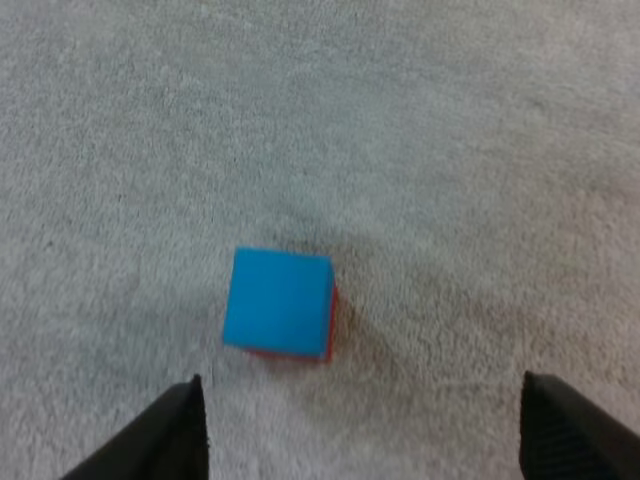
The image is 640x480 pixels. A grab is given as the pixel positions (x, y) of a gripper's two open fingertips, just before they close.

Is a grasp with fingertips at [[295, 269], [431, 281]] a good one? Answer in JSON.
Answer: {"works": false, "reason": "finger_hits_object"}

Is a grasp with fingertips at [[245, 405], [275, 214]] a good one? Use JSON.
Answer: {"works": true}

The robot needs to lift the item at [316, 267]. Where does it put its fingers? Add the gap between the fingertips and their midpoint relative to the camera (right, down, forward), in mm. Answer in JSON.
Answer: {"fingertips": [[217, 304], [353, 314]], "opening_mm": 62, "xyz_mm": [-19, 27, 276]}

